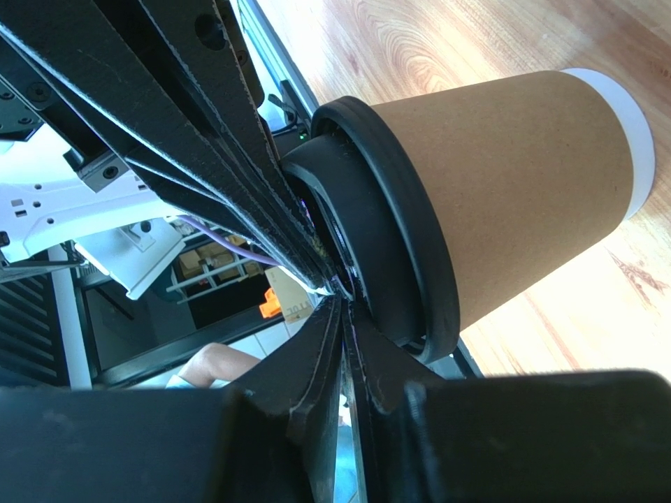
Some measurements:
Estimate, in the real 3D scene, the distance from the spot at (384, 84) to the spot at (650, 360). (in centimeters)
Close to 23.3 cm.
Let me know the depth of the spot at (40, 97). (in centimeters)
Depth: 13.6 cm.
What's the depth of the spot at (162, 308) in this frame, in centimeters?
Around 485.2 cm.
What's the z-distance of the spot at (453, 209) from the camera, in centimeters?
The spot at (453, 209) sits about 11.3 cm away.
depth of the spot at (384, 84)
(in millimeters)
Depth: 316 mm.
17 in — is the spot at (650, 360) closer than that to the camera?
yes
